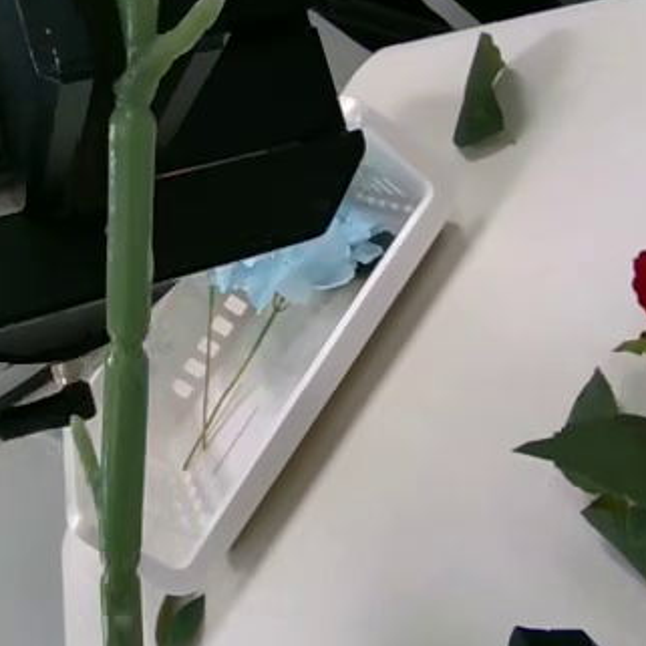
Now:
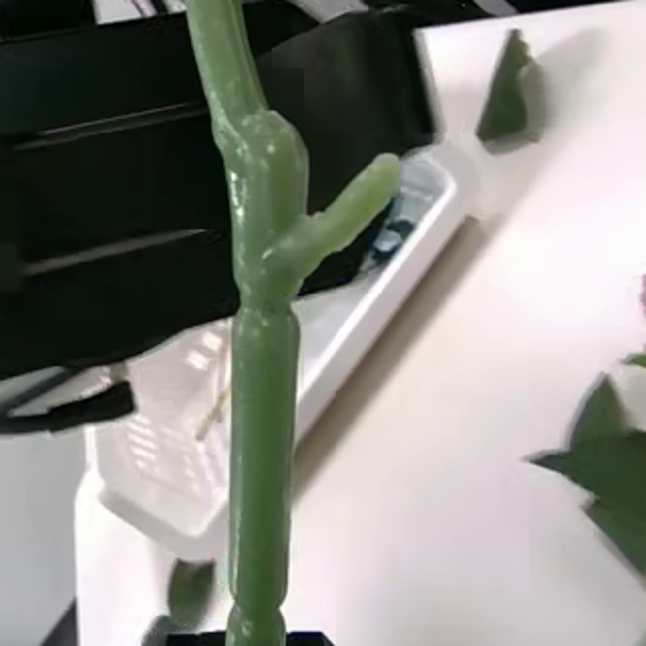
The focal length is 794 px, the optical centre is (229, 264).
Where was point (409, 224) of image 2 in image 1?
[390, 235]
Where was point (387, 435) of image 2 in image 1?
[376, 451]
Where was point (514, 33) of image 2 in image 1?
[483, 38]
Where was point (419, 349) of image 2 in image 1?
[405, 360]
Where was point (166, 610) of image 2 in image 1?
out of view
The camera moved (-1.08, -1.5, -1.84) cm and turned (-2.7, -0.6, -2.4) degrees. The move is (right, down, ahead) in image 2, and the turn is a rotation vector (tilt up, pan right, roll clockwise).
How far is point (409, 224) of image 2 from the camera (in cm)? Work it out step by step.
Match in image 1: (390, 235)
Lens distortion: small
Corrected for the turn = (390, 235) rotated by (2.7, 0.6, 2.4) degrees = (401, 204)
Disparity in y = 204 - 224 = -20 px
Pixels from centre = 204 - 264 = -60 px
Depth = (focal length * move down - pixels from centre * move ahead) / disparity = (794 * (-1.5) - (-60) * (-1.84)) / (-20) = (-1191 - 110.4) / (-20) = -1301.4 / (-20) = 65.1 cm
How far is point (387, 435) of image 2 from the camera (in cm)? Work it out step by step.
Match in image 1: (376, 451)
Lens distortion: small
Corrected for the turn = (376, 451) rotated by (2.7, 0.6, 2.4) degrees = (376, 418)
Disparity in y = 418 - 435 = -17 px
Pixels from centre = 418 - 264 = 154 px
Depth = (focal length * move down - pixels from centre * move ahead) / disparity = (794 * (-1.5) - 154 * (-1.84)) / (-17) = (-1191 - (-283.36)) / (-17) = -907.64 / (-17) = 53.4 cm
